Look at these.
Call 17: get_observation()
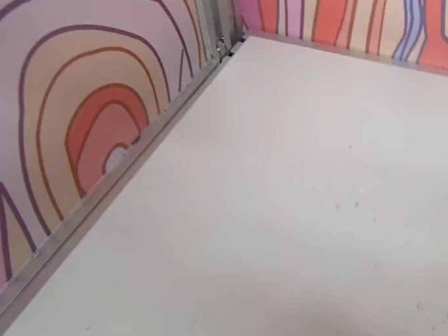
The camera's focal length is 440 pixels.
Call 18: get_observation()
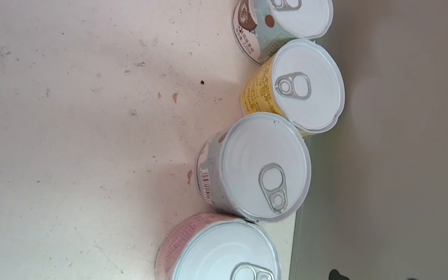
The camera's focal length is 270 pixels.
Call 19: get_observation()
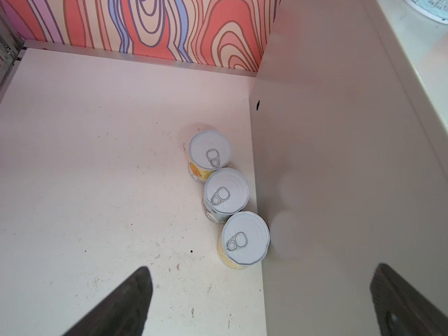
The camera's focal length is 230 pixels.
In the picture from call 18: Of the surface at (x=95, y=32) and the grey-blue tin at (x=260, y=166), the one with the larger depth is the surface at (x=95, y=32).
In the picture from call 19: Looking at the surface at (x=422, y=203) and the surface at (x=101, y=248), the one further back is the surface at (x=101, y=248).
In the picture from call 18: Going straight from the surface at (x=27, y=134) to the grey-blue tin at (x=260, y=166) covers 16 centimetres.
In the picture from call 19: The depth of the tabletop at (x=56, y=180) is 42 centimetres.
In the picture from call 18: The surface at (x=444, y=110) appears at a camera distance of 14 centimetres.
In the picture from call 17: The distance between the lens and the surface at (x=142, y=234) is 33 centimetres.
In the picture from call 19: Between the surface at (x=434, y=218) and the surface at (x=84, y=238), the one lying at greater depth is the surface at (x=84, y=238).
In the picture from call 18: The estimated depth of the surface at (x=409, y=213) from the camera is 15 centimetres.
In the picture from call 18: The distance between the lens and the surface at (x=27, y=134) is 20 centimetres.
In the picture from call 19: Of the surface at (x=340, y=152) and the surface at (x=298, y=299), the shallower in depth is the surface at (x=340, y=152).
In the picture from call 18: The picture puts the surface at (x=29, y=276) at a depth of 19 centimetres.
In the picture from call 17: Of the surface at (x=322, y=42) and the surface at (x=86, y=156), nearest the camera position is the surface at (x=86, y=156).
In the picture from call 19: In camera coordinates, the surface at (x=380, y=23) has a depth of 14 centimetres.
